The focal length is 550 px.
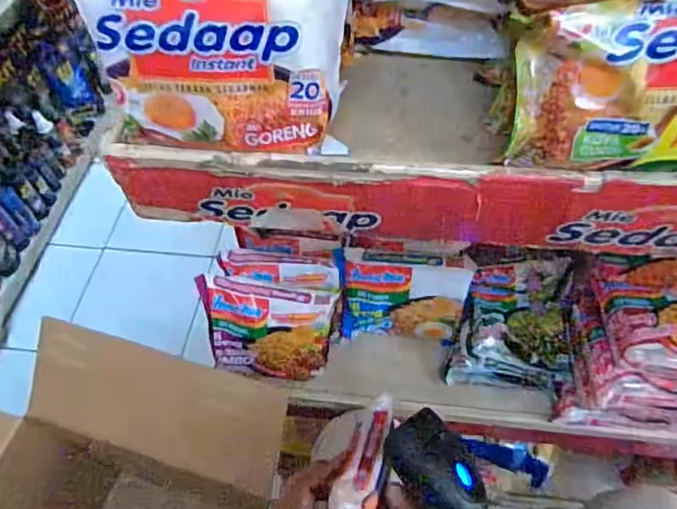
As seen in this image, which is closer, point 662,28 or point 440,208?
point 662,28

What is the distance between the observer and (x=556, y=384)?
62.4cm

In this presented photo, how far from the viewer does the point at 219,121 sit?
31.9 centimetres

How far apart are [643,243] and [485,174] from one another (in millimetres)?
115

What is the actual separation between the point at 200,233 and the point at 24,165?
0.471 m

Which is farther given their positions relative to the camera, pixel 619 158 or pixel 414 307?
pixel 414 307

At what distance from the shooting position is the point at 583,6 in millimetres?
272

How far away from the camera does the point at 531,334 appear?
2.066 feet

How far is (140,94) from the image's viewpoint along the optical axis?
31.1cm

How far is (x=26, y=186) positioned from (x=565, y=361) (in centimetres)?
132.9

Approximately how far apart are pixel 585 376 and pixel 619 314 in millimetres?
80

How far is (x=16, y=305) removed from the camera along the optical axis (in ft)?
4.295

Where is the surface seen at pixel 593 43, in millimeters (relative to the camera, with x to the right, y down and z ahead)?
(127, -105, 273)

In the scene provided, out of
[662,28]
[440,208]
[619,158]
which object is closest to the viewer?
[662,28]

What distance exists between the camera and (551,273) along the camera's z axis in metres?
0.652

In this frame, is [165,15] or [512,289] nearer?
[165,15]

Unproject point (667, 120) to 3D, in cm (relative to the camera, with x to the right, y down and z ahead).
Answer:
(17.0, -6.9, 28.3)

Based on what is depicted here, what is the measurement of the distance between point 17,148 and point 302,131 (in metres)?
1.336

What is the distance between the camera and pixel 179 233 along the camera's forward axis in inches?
56.98

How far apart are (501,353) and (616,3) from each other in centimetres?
42.6

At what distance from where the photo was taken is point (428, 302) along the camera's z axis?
0.647 m

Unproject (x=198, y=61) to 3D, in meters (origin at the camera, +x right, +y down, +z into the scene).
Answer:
(-0.075, -0.104, 0.296)

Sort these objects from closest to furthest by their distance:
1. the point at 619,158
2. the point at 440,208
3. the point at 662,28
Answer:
the point at 662,28, the point at 619,158, the point at 440,208
